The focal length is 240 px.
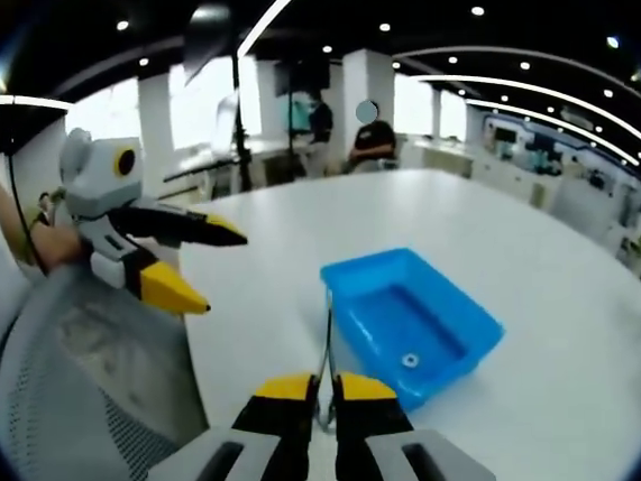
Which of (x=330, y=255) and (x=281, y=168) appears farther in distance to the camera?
(x=281, y=168)

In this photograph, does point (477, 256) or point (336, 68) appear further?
point (336, 68)

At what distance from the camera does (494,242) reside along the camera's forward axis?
415 millimetres

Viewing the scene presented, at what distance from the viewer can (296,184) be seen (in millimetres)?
780

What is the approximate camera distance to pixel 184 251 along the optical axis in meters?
0.408

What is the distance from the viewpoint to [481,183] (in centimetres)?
219.2

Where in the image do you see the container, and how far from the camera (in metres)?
(367, 261), 0.277 metres

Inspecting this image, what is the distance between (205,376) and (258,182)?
2.705m

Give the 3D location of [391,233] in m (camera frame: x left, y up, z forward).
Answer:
(-0.137, 0.014, 0.447)

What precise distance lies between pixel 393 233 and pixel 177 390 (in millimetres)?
432

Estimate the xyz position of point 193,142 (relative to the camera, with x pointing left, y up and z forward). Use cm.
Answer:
(210.6, 166.7, 332.5)

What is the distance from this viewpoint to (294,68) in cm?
152.3

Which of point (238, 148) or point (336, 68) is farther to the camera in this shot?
point (336, 68)

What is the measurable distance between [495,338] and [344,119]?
4589mm

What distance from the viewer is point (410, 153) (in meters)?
2.901

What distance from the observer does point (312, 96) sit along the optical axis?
182.4 centimetres

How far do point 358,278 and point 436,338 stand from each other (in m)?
0.116

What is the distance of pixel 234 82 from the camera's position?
2.430 ft
